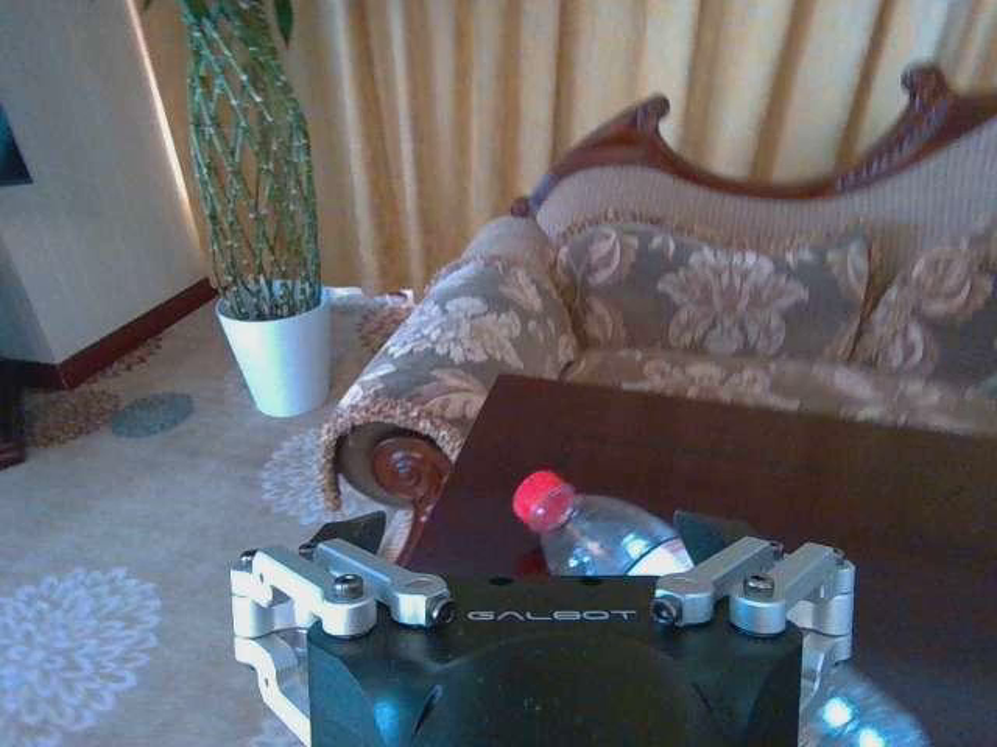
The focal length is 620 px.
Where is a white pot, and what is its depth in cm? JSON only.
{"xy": [282, 354], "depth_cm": 176.4}
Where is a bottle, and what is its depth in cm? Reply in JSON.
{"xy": [594, 536], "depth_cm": 30.1}
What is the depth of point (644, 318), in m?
1.35
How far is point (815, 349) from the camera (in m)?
1.32
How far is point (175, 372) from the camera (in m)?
2.08
